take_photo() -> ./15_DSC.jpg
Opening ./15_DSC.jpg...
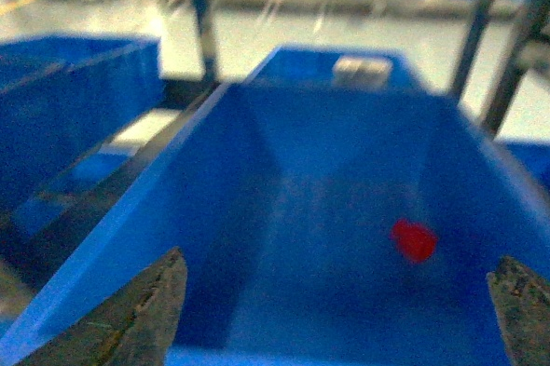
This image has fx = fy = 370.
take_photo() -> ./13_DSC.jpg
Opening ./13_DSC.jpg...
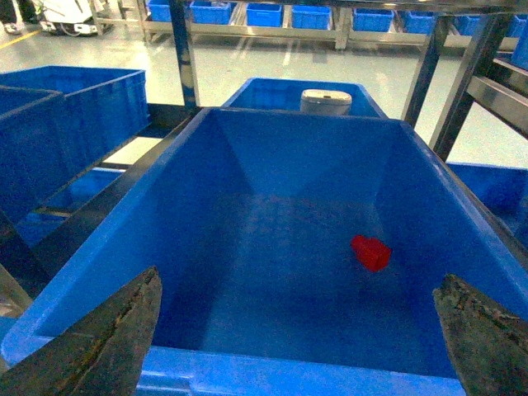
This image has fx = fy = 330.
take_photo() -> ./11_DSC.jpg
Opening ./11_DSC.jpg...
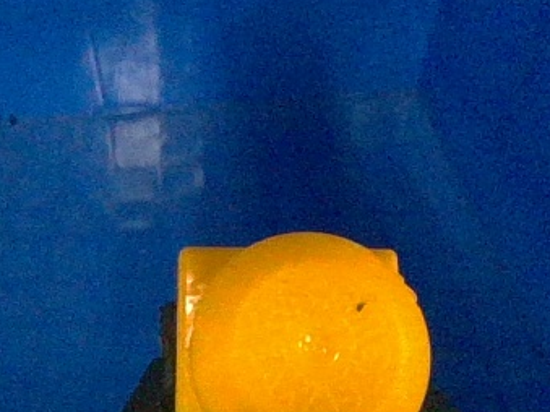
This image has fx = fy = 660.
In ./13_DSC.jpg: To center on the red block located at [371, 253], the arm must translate right.
